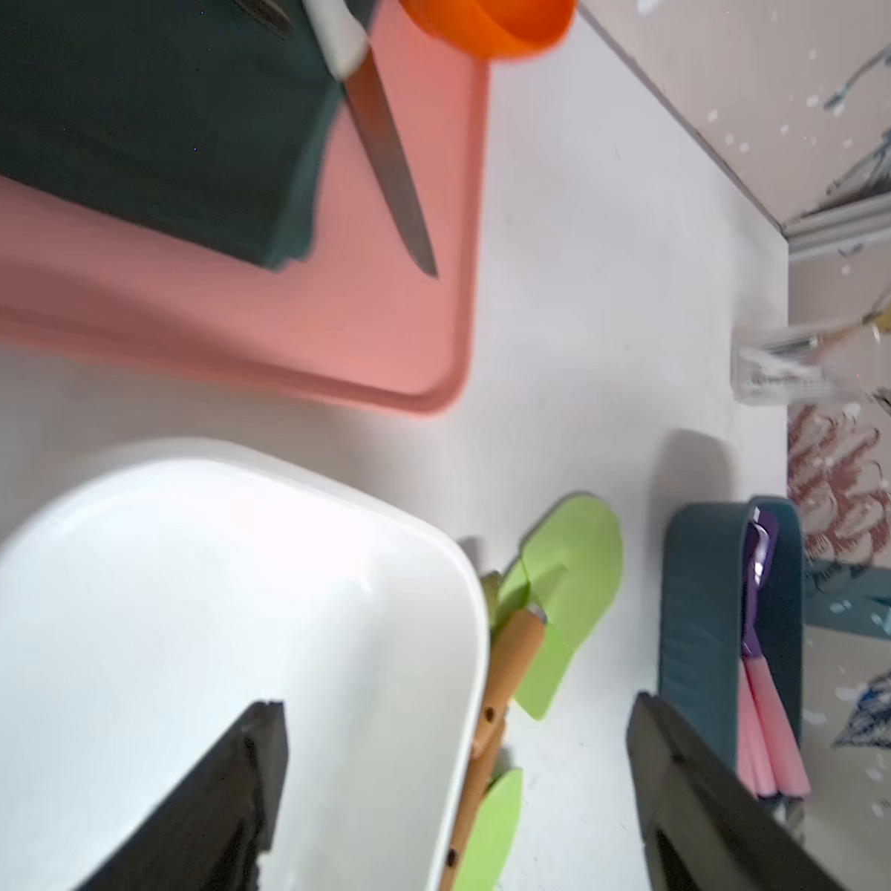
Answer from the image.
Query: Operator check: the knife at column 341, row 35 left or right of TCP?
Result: left
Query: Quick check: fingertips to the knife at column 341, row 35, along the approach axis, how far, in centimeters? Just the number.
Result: 20.4
